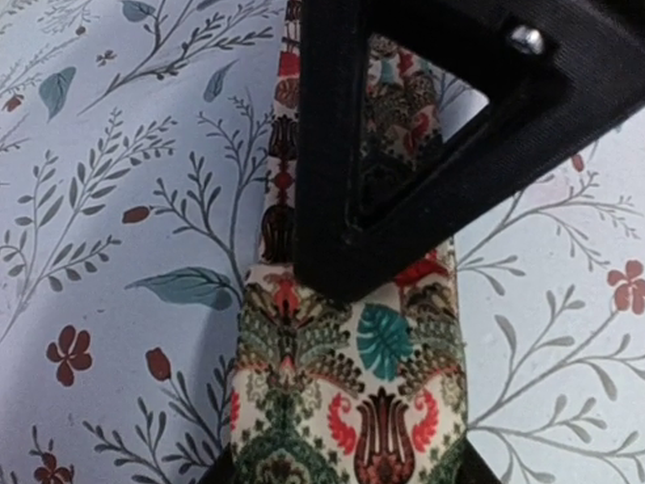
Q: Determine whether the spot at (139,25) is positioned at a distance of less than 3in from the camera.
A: no
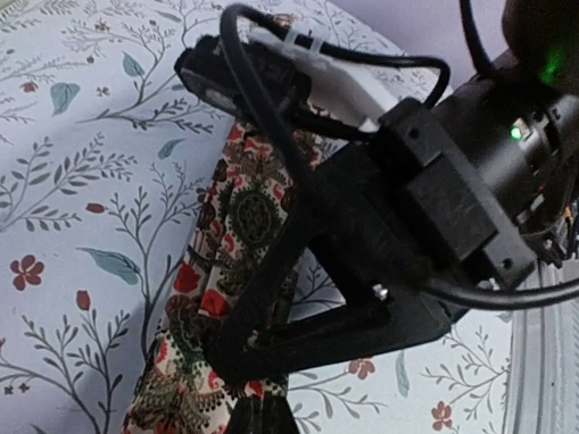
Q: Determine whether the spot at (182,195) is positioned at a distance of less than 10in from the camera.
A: yes
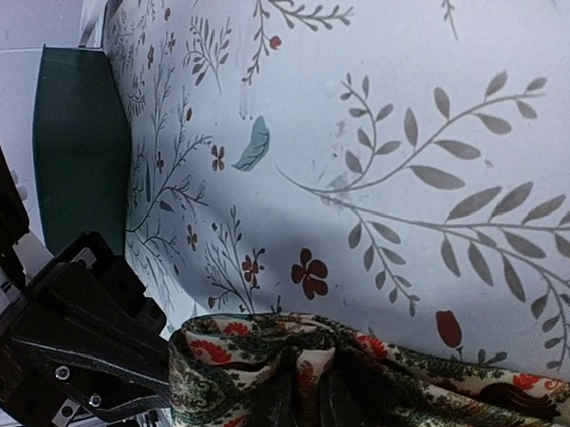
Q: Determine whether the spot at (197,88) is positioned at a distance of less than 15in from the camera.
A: yes
